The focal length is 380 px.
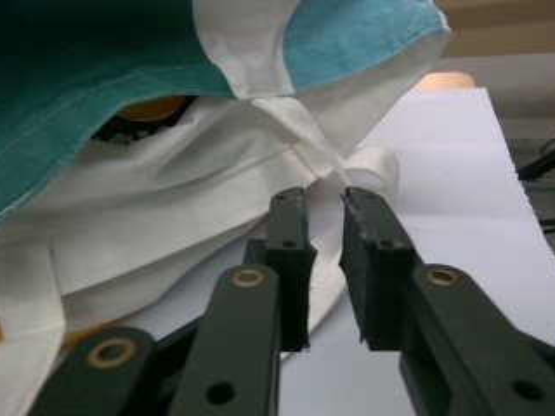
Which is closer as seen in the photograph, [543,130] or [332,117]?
[332,117]

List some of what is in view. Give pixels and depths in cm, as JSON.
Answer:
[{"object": "white strap", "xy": [318, 148], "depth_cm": 19.2}]

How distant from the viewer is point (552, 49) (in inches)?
51.10

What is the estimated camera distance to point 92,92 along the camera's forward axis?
6.48 inches

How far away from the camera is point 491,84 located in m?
1.92

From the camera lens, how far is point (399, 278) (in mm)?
77

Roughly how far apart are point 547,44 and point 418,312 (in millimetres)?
1665

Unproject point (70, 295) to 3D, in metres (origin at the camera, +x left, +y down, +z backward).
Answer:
(0.099, 0.042, -0.186)

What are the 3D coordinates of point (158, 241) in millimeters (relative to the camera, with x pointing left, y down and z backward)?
(60, 17, -196)

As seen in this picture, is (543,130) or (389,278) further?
(543,130)

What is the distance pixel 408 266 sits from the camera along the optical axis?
0.08 metres

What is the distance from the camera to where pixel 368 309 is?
80 millimetres

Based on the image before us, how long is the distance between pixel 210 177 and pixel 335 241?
81 millimetres

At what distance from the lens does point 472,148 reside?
29.4cm

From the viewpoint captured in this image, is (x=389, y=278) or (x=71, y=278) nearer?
(x=389, y=278)

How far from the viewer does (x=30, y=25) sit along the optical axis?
161 millimetres

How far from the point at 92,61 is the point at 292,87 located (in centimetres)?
9.8

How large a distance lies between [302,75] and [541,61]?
2.43m
